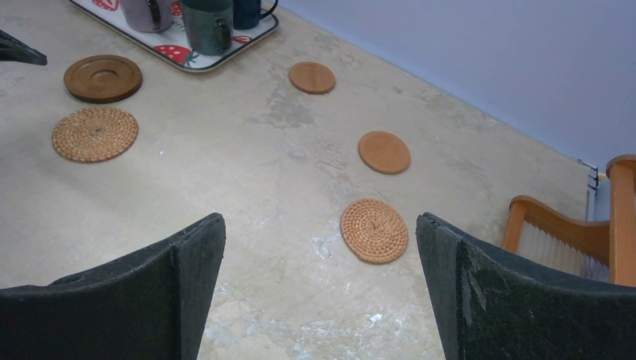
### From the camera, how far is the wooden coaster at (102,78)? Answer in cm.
52.6 centimeters.

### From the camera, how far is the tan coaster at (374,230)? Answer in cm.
46.0 centimeters.

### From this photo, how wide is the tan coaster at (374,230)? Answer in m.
0.099 meters.

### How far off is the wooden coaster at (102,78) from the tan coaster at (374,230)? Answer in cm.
49.9 centimeters.

